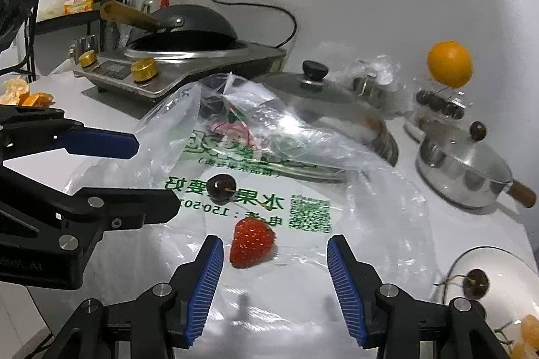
The width across the dark cherry works out to three centimetres.
The distance from the dark cherry at pixel (222, 189) to the whole orange at pixel (450, 63) is forty-three centimetres.
The range from the camera to the strawberry is eighteen centimetres.
